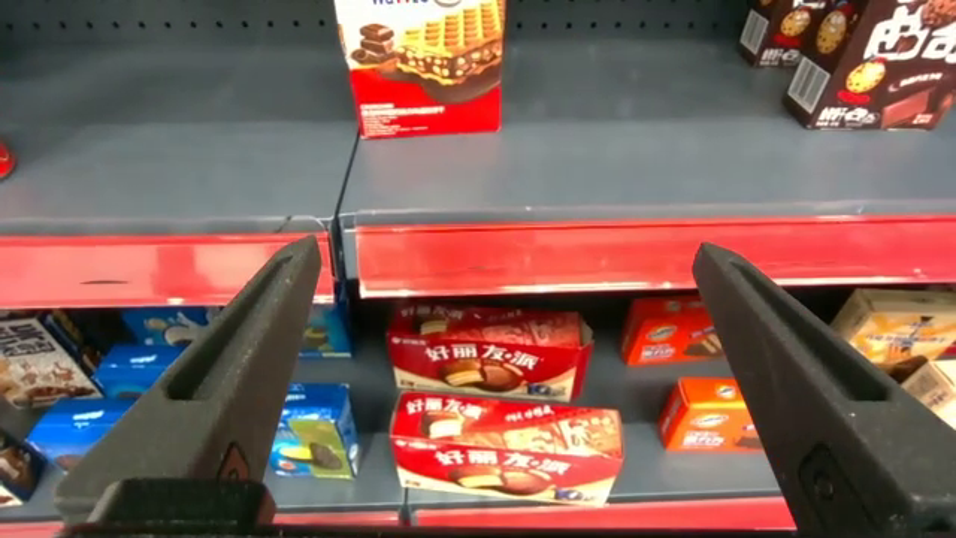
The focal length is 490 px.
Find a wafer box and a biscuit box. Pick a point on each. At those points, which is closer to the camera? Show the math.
Wafer box: pixel (423, 45), depth ~ 28.2 cm
Biscuit box: pixel (532, 450), depth ~ 46.2 cm
Depths: 28.2 < 46.2
Answer: wafer box
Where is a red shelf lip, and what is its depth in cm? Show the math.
Location: (423, 260)
Edge pixels: (655, 221), (656, 289)
Span in pixels = sqrt((656 - 655)**2 + (289 - 221)**2) = 68 px
Real span ~ 3.8 cm
Depth = focal length * real span / span in pixels = 490 * 3.8 / 68 = 27.4 cm
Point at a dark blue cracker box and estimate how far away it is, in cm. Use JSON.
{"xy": [135, 365], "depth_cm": 50.6}
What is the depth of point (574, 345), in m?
0.550
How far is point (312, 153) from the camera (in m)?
0.306
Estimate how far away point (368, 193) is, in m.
0.271
